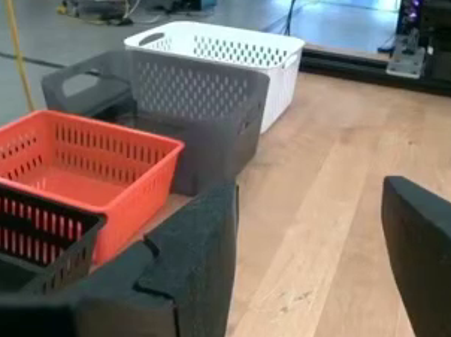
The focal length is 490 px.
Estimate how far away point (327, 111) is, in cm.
64.3
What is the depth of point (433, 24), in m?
0.702
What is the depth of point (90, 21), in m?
4.387
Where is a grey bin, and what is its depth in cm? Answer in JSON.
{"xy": [184, 99], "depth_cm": 55.7}
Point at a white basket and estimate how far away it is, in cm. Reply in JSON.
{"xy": [266, 52], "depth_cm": 66.1}
